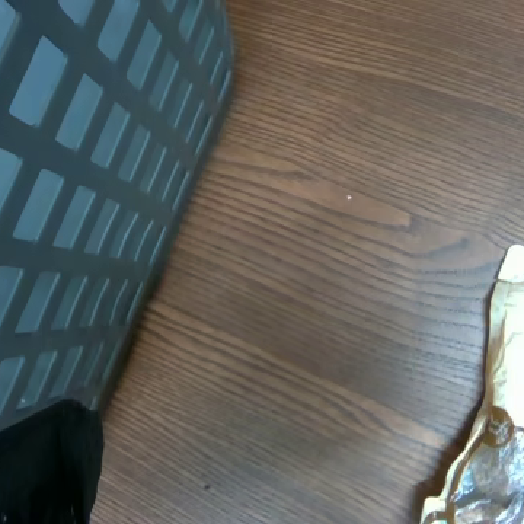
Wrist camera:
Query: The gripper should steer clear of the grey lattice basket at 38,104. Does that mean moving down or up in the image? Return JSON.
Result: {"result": "down"}
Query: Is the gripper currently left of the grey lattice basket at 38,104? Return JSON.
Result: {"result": false}
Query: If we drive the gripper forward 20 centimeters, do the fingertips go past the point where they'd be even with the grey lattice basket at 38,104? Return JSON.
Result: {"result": true}
